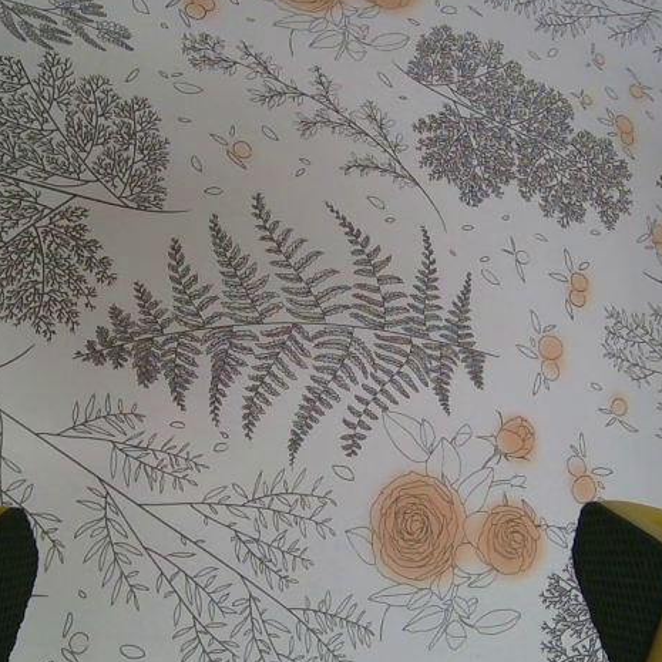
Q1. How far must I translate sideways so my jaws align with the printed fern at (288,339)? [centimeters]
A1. I need to move sideways to line up with the printed fern at (288,339), and the move is 0.4 cm left.

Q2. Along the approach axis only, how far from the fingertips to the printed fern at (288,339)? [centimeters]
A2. The approach-axis offset between the TCP and the printed fern at (288,339) is 11.6 cm.

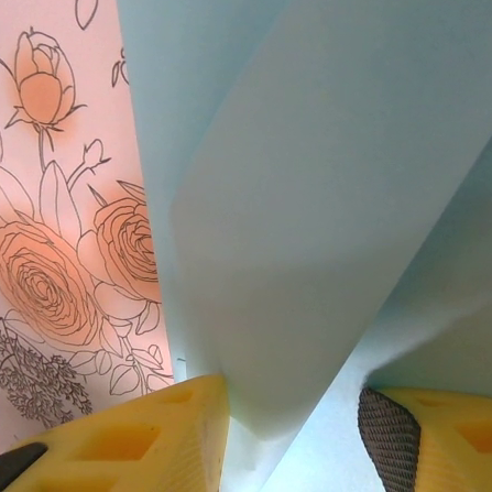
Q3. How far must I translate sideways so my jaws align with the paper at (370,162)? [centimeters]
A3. I need to move sideways to line up with the paper at (370,162), and the move is 0.9 cm right.

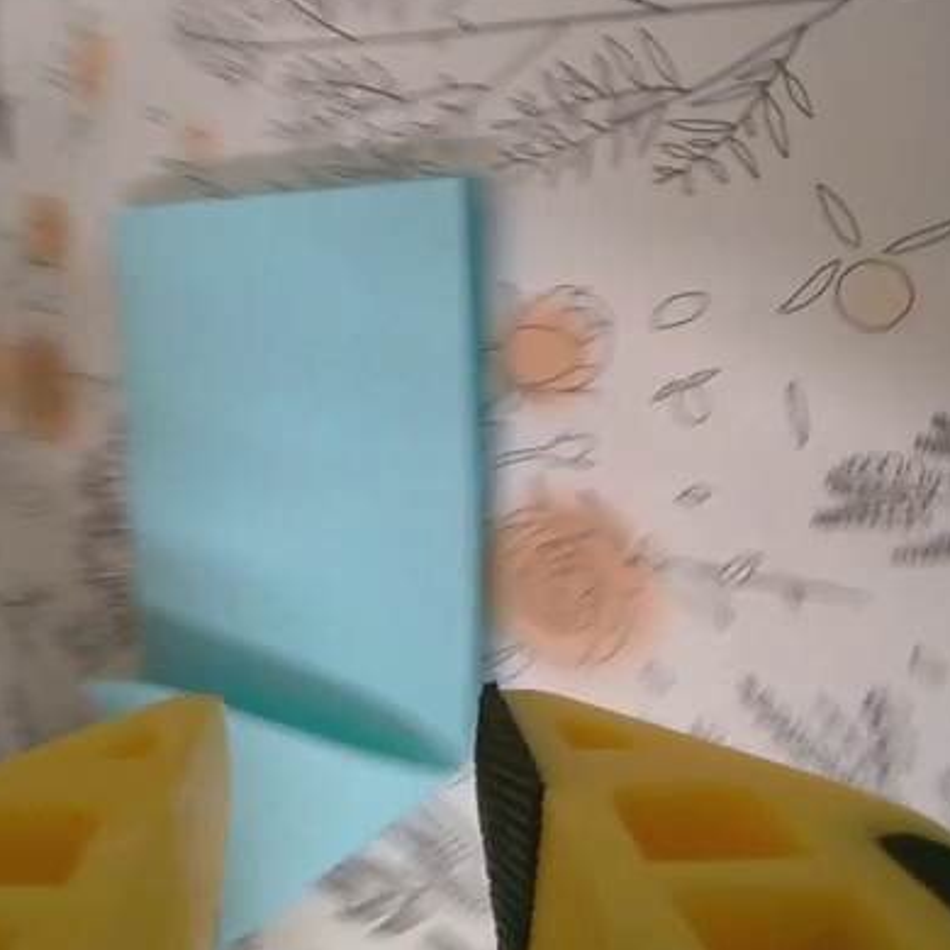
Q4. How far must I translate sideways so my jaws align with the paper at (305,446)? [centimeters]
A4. I need to move sideways to line up with the paper at (305,446), and the move is 0.9 cm left.

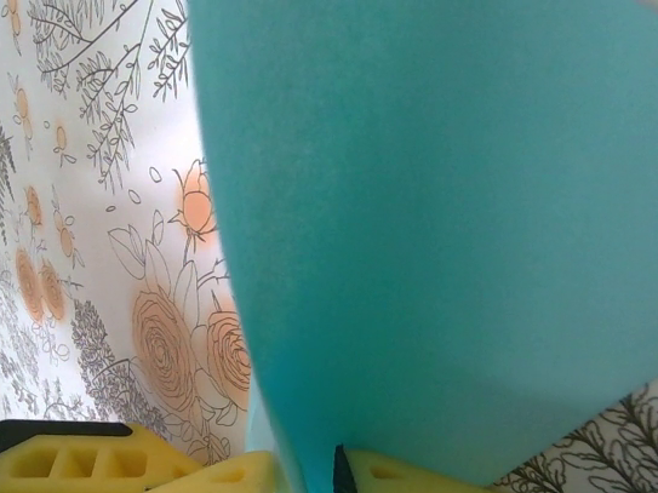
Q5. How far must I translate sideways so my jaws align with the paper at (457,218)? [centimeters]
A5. I need to move sideways to line up with the paper at (457,218), and the move is 2.0 cm right.

